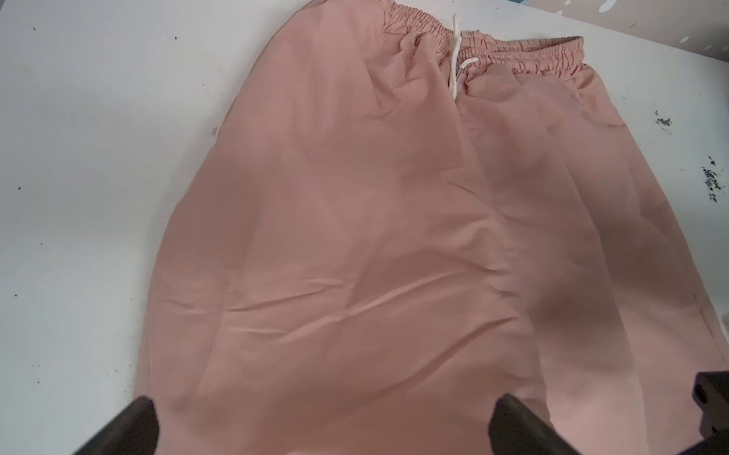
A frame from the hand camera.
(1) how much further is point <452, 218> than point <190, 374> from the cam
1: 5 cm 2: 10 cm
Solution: 2
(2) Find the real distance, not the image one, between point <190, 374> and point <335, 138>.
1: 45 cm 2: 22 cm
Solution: 2
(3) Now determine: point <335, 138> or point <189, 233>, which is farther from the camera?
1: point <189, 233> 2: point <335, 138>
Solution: 2
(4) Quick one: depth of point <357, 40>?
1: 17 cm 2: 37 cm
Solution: 2
